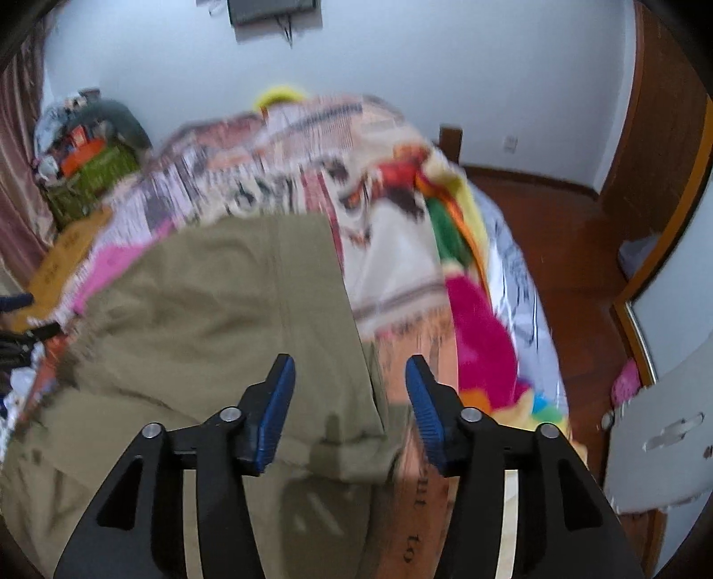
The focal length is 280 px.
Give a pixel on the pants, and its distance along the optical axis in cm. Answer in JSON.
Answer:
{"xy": [213, 312], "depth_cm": 23.3}

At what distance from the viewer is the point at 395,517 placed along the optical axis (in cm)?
14.2

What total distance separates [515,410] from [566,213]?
1679mm

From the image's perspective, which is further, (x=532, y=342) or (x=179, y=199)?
(x=179, y=199)

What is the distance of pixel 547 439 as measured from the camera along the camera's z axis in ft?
0.185

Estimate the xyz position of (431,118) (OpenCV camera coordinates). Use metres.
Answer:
(0.429, -0.920, 1.167)

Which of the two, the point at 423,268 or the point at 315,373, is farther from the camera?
the point at 423,268

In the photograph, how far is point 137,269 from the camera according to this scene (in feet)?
0.855

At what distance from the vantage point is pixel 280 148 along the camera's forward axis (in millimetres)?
485

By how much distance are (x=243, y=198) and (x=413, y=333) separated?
0.917 feet

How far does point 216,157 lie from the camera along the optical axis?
516 millimetres

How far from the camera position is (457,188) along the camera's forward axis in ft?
1.129

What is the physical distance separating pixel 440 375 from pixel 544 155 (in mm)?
1816

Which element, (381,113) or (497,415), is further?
(381,113)

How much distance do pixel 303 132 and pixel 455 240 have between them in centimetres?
37.2

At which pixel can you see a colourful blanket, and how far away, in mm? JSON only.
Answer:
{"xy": [472, 321], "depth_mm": 235}

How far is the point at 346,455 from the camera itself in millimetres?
168

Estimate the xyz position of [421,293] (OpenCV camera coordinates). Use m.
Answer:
(0.068, -0.002, 0.248)

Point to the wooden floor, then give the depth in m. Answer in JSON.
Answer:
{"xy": [570, 250], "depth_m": 1.032}

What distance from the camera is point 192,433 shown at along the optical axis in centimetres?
6.8
